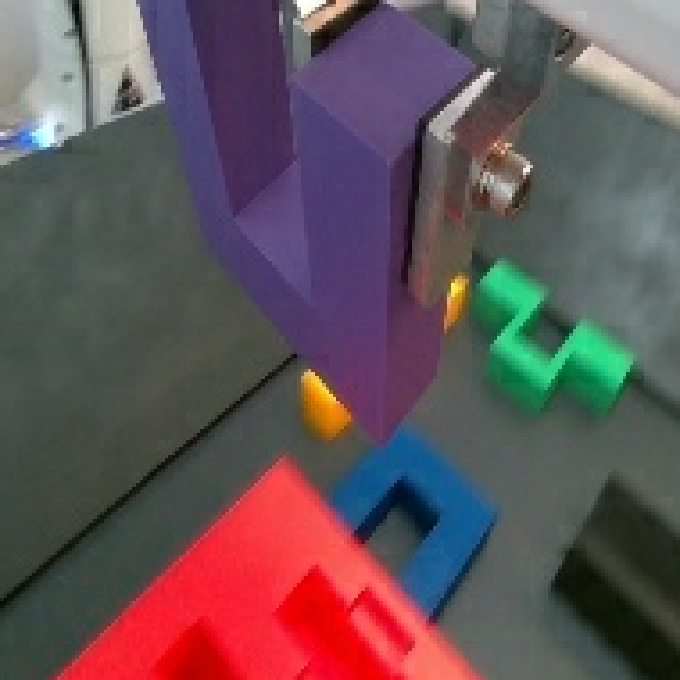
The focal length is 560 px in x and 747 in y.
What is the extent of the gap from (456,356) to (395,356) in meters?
0.435

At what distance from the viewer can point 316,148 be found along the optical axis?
12.6cm

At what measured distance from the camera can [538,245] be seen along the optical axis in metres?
0.639

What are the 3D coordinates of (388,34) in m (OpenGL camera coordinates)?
(0.011, 0.052, -0.126)

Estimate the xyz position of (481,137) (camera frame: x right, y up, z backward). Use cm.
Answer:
(2.7, 2.9, -10.6)

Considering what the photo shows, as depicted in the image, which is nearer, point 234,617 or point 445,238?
point 445,238

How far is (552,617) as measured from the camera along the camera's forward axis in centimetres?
42.4

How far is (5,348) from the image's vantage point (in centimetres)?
39.3

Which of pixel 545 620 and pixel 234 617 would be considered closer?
pixel 234 617

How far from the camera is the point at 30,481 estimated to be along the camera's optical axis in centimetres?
39.9

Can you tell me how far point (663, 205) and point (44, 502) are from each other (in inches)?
24.31

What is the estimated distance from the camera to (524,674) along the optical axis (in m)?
0.396

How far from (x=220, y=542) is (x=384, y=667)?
0.398ft

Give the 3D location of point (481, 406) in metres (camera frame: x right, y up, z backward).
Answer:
(0.137, -0.048, -0.541)

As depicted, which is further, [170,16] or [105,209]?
[105,209]

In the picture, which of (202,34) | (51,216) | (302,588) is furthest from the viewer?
(51,216)

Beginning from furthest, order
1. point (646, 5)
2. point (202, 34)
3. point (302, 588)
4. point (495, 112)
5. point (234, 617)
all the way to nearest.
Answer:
point (302, 588) > point (234, 617) > point (202, 34) > point (495, 112) > point (646, 5)

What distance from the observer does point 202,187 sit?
0.196m

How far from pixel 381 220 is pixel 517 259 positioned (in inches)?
22.25

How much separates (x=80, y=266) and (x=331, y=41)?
358mm

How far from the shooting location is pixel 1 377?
391mm

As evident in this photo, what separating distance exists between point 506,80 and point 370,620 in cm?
30.6

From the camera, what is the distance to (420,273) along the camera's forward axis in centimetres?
13.0
